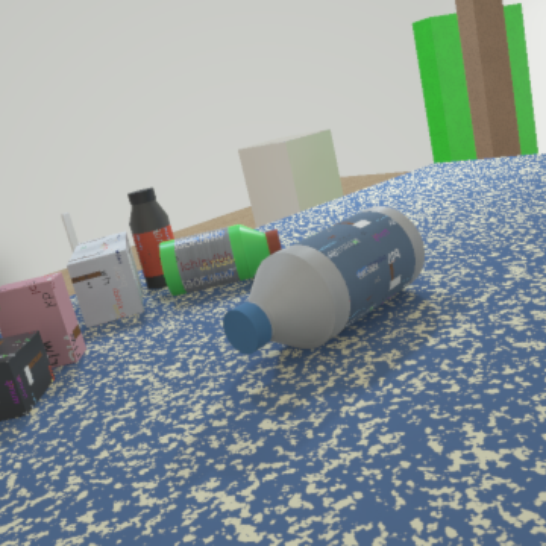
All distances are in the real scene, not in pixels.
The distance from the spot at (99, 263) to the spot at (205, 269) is 0.10 m.
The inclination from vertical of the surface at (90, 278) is 0 deg.
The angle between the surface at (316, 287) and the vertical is 21 deg.
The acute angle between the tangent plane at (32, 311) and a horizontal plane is 90 deg.
